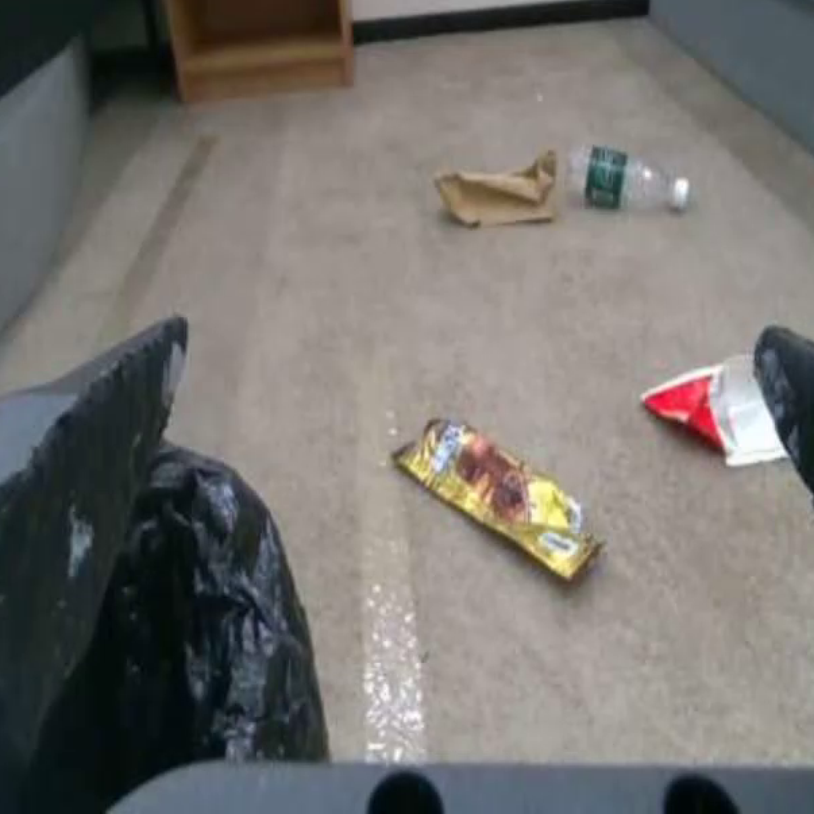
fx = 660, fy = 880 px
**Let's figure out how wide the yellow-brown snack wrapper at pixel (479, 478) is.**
6.4 cm.

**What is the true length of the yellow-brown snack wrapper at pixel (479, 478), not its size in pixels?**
19.0 cm.

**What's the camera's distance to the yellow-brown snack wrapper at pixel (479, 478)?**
60.5 cm.

